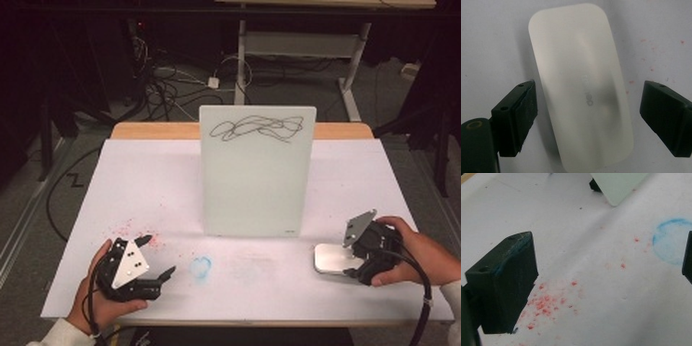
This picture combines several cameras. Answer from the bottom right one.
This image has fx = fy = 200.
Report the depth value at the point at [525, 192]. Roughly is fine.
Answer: 30 cm
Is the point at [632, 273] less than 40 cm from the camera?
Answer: Yes
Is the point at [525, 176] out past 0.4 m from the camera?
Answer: No
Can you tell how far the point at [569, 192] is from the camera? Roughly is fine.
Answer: 26 cm
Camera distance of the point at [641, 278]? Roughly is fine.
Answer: 16 cm
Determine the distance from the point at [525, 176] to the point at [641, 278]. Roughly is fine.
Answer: 26 cm
